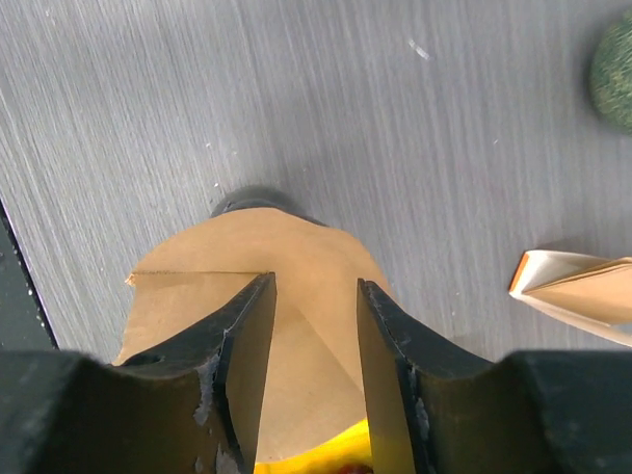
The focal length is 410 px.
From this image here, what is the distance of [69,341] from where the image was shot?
0.368 metres

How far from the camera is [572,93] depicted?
0.385 m

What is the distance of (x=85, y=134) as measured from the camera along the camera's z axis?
334 millimetres

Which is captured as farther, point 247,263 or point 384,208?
point 384,208

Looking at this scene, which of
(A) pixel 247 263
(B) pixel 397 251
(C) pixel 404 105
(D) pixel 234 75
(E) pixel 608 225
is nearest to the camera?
(A) pixel 247 263

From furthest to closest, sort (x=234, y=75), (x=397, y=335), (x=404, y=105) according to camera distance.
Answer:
1. (x=404, y=105)
2. (x=234, y=75)
3. (x=397, y=335)

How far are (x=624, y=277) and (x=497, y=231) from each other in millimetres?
111

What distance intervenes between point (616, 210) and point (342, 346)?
1.280 feet

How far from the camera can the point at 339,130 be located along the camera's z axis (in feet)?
1.188

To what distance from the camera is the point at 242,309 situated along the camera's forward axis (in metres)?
0.107

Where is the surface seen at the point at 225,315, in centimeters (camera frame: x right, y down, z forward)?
(-2.3, 2.0, 10.3)

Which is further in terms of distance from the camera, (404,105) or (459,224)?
(459,224)

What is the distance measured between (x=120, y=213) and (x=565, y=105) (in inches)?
16.77

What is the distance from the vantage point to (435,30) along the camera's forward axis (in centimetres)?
35.5

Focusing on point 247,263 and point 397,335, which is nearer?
point 397,335

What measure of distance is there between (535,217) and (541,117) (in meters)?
0.098

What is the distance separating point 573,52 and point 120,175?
428 millimetres

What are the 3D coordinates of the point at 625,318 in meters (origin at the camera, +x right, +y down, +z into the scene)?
(0.302, 0.080, 0.389)

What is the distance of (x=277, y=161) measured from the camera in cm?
36.0

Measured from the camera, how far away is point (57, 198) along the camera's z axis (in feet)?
1.119

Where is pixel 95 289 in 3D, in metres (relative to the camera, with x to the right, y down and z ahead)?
(-0.196, 0.047, 0.361)

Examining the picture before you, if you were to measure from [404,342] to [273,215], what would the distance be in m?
0.082

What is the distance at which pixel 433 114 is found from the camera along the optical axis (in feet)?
1.217
